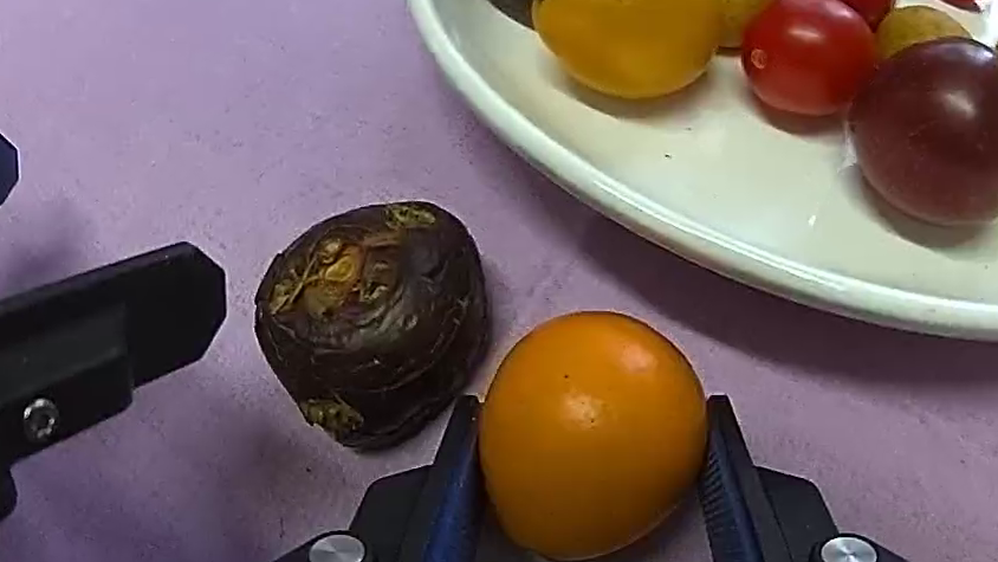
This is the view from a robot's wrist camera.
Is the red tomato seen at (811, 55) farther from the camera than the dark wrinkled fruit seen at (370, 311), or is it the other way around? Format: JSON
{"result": "red tomato"}
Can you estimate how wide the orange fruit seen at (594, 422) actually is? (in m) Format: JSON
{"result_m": 0.035}
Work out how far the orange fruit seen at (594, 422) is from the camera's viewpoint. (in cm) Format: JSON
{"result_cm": 10.1}
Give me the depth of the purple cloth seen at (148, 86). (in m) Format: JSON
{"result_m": 0.189}
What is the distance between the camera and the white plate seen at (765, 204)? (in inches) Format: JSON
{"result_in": 6.0}
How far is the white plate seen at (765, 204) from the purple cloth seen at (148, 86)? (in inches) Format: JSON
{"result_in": 7.1}
